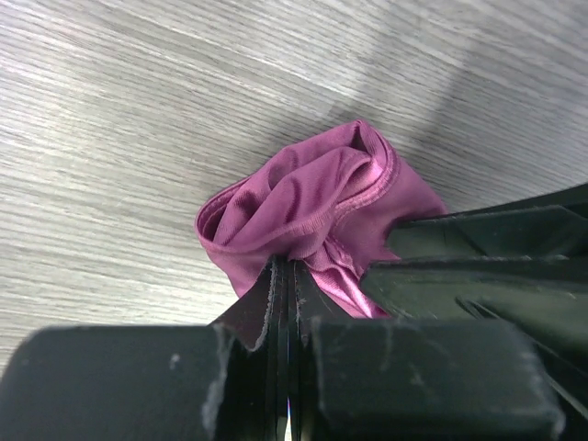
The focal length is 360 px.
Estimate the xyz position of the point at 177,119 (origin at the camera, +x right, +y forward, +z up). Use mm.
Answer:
(-43, 132, 38)

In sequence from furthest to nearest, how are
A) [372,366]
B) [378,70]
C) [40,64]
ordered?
[378,70], [40,64], [372,366]

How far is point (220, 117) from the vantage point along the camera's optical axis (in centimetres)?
13.4

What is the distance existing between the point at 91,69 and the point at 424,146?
0.430 ft

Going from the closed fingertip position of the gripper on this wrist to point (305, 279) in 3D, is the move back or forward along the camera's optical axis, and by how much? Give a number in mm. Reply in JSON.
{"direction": "back", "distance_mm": 31}

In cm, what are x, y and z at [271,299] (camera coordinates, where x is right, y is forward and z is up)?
(-0.6, 9.9, -2.1)

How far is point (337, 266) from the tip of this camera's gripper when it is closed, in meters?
0.021

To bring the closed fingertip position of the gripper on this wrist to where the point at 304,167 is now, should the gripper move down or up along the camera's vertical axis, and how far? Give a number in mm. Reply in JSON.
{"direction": "up", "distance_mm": 38}

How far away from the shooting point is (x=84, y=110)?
12.4cm

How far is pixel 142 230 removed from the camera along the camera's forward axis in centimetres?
14.7

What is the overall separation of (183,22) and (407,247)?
0.397 feet

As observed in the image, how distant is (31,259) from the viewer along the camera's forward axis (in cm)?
14.3

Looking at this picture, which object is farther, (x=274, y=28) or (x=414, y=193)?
(x=414, y=193)

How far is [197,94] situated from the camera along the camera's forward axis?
0.129 m

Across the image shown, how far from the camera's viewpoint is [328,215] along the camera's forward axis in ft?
0.432

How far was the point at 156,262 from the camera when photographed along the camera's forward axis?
0.505 feet

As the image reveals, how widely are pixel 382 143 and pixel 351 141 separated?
1.2 cm

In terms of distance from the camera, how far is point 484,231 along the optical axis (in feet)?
0.447

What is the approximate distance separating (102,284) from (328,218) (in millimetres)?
101

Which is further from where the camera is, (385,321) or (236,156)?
(236,156)

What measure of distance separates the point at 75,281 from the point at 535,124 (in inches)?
8.40

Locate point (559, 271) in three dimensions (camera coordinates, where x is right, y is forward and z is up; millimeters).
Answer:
(70, 94, -13)

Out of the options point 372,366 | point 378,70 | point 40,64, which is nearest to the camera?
point 372,366

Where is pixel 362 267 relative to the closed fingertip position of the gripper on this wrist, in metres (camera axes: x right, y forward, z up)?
(0.032, 0.005, -0.001)

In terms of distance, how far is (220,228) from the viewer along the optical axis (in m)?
0.137

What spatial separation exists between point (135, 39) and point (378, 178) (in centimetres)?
9.7
